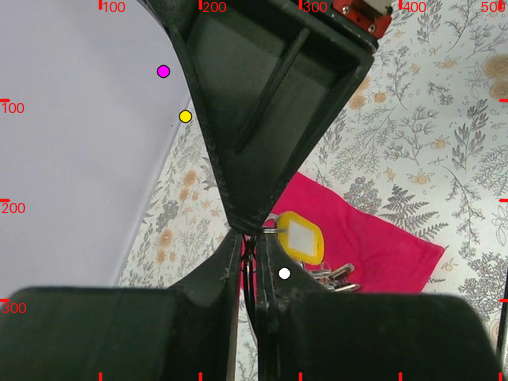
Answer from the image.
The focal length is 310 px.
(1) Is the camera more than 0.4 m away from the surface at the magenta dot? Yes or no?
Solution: yes
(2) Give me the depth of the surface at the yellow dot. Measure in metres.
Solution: approximately 0.817 m
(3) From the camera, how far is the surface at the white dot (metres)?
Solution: approximately 0.087 m
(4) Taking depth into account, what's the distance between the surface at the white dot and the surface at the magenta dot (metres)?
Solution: approximately 0.824 m
